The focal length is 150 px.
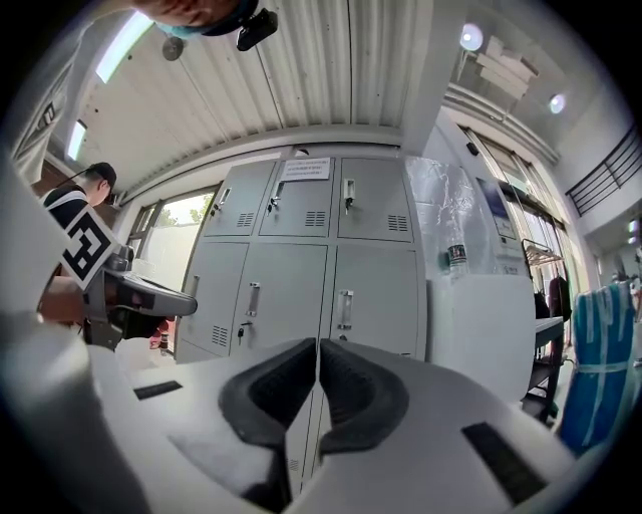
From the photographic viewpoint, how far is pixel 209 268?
20.08 inches

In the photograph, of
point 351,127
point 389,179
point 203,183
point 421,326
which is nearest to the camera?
point 421,326

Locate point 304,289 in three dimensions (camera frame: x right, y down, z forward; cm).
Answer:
(-5.0, 8.5, 44.9)

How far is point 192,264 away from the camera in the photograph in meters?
0.528

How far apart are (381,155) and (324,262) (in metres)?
1.336

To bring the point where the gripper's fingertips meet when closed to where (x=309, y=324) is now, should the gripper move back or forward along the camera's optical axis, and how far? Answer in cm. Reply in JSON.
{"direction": "forward", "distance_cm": 31.0}

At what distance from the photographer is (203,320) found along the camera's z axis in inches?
17.72

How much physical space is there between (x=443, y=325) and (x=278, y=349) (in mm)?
438

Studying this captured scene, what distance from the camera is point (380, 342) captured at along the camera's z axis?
0.379 meters

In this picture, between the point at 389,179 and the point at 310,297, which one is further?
the point at 389,179

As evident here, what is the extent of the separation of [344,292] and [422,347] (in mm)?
285

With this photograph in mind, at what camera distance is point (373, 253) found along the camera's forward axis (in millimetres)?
460

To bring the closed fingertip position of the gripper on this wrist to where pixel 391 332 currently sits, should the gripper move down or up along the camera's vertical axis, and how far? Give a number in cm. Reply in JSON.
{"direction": "down", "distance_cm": 14.9}

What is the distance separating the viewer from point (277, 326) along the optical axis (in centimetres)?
42.2

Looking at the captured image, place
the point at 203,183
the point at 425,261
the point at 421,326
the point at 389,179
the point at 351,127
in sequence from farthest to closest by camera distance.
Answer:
1. the point at 203,183
2. the point at 351,127
3. the point at 389,179
4. the point at 425,261
5. the point at 421,326

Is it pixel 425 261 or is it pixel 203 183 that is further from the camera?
pixel 203 183

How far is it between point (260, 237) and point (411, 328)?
57.6cm

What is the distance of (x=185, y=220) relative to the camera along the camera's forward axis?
1.620 metres

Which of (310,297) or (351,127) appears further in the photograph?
(351,127)

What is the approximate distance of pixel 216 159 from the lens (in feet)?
4.602

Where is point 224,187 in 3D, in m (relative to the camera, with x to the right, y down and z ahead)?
(-0.488, -0.374, 0.642)

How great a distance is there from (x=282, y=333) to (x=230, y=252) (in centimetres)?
35.1

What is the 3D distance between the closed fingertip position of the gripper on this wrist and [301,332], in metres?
0.344

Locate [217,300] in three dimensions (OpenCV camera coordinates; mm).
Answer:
(-368, 139, 467)

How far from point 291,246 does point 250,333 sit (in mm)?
311

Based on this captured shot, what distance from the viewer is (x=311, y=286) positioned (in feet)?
1.475

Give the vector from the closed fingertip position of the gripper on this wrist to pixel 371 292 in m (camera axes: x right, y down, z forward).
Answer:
(0.154, 0.038, 0.318)
